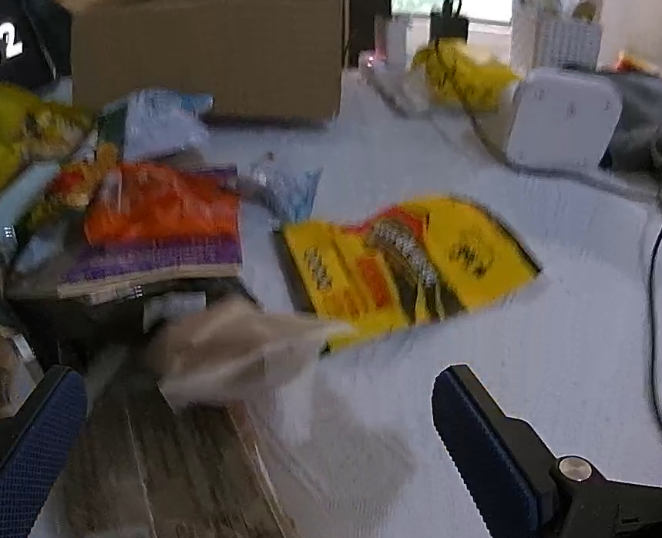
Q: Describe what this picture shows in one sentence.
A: A gripper's two dark jaws reach over a white-covered table holding a yellow packet, a pile of colourful packets, a cardboard box and a white device with cables.
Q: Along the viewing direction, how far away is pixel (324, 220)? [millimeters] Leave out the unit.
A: 336
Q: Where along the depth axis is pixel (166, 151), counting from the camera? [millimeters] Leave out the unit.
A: 342
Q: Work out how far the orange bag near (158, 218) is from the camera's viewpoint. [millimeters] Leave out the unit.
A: 248
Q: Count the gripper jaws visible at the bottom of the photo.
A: There are two gripper jaws visible.
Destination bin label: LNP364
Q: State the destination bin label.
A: LNP364
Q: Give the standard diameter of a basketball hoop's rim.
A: 18 inches (about 46 cm)
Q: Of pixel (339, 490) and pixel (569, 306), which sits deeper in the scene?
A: pixel (569, 306)
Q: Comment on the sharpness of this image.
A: The image is somewhat blurry, especially around the pale object near the gripper.
